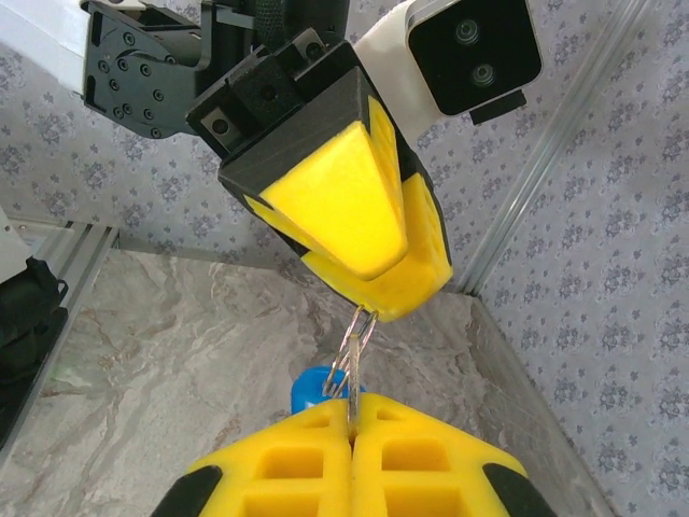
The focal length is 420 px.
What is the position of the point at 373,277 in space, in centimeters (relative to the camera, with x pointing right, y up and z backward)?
(0.7, -0.5, -11.1)

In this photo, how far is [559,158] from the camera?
2.539 feet

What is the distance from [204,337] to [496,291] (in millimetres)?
601

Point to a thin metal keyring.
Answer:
[364, 338]

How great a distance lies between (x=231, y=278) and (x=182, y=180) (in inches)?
7.28

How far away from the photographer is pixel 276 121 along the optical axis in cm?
16.0

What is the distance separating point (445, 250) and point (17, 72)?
2.280 feet

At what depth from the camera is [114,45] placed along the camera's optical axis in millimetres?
223

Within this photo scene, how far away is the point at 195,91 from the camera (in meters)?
0.222

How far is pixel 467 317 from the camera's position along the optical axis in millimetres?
843

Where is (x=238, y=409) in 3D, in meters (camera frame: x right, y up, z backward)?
(-0.135, -0.189, -0.525)

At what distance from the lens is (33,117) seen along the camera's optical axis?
61.2 cm

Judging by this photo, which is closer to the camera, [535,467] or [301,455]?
[301,455]

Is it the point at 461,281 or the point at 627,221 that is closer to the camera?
the point at 627,221

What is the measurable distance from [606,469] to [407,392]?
0.306m

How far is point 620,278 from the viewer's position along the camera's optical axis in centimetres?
63.1

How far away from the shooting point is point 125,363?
52.9 centimetres

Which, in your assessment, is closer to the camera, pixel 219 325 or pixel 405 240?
pixel 405 240
